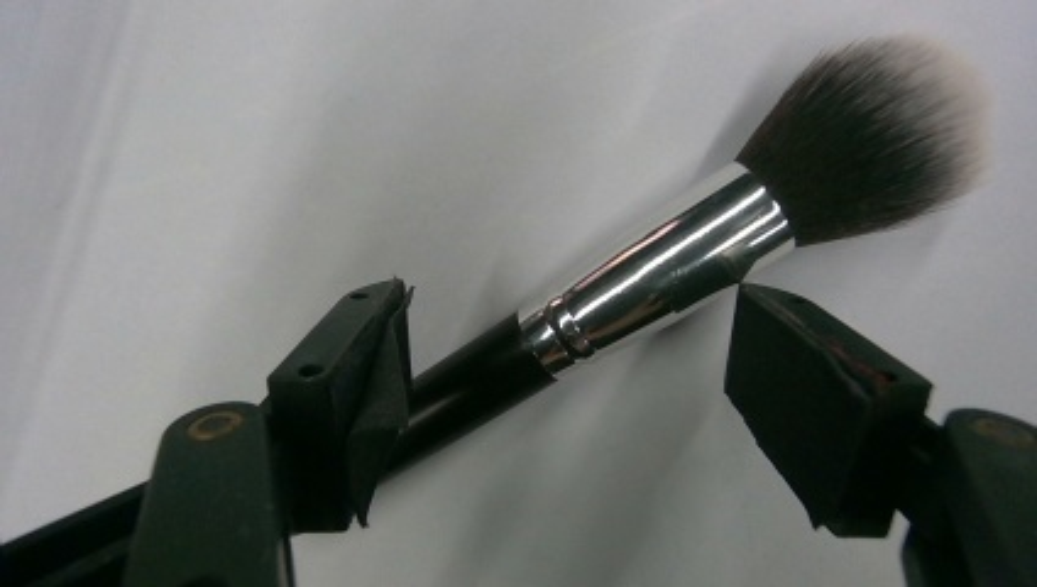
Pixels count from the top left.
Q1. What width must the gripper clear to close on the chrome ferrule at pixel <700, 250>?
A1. 0.6 inches

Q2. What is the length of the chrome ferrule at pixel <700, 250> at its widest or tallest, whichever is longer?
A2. 2.1 inches

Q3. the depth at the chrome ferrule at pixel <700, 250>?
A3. 3.8 inches

